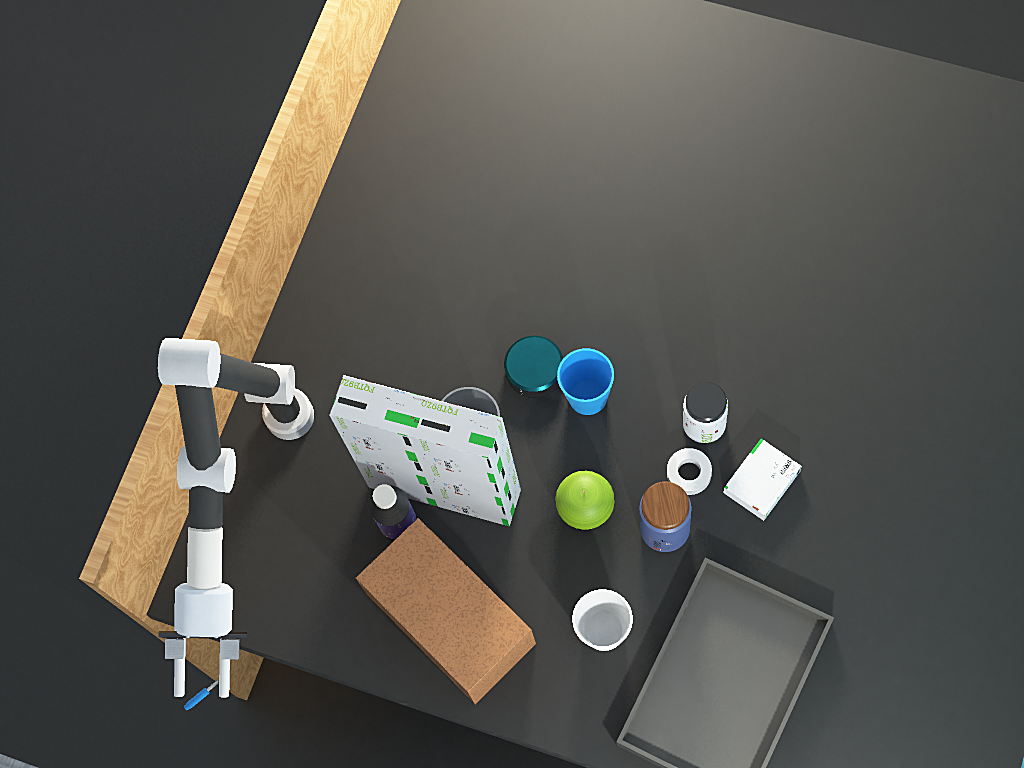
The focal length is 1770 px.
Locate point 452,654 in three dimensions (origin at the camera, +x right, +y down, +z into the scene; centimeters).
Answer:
(-7.8, 35.4, 231.5)

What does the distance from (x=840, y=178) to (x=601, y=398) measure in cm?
51.5

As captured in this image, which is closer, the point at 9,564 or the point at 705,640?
the point at 705,640

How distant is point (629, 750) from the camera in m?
2.340

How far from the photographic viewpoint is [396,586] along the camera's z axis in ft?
7.713

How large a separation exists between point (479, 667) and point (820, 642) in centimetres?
45.5

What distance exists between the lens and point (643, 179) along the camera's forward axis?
2.631 m

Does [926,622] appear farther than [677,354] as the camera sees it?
No

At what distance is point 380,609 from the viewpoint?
2443 millimetres

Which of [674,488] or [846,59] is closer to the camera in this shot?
[674,488]

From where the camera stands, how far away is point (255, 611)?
245.5 cm

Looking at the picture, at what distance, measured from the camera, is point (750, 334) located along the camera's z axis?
2.536m

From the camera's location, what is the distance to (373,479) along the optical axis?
2.448m

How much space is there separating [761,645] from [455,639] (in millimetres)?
416

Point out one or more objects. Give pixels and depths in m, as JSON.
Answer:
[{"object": "box", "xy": [446, 610], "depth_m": 2.335}, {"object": "bottle", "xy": [391, 510], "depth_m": 2.361}]

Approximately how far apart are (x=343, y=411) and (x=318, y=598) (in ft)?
1.223

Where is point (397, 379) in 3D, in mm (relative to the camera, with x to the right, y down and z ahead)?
(-165, -7, 2554)

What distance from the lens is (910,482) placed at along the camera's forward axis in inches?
96.27
